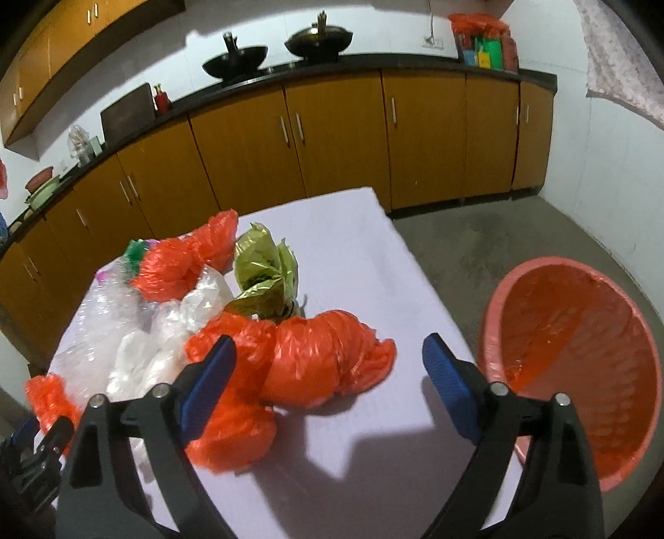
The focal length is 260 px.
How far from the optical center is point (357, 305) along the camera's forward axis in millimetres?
225

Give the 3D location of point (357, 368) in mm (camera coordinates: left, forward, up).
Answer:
(-16, 145, -58)

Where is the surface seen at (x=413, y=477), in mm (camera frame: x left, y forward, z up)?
(-52, 113, -128)

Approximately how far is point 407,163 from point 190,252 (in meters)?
1.01

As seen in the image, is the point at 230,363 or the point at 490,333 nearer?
the point at 230,363

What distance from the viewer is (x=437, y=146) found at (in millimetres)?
965

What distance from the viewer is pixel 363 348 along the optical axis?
0.492 ft

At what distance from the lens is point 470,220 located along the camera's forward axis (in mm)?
1113

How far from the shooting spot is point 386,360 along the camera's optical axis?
0.17 m

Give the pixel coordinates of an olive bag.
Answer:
(265, 265)

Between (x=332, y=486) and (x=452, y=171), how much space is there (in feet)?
4.12

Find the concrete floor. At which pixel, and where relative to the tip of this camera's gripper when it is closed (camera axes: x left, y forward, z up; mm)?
(477, 248), offset (-633, 842, 135)

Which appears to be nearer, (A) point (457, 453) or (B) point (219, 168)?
(A) point (457, 453)

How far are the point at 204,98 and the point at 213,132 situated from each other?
143 millimetres

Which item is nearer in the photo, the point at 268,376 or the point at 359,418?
the point at 268,376

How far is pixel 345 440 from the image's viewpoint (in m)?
0.14

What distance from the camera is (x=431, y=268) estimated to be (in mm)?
944

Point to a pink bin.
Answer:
(572, 356)

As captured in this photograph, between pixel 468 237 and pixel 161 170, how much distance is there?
137.0 centimetres

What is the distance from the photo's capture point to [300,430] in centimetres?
15.1
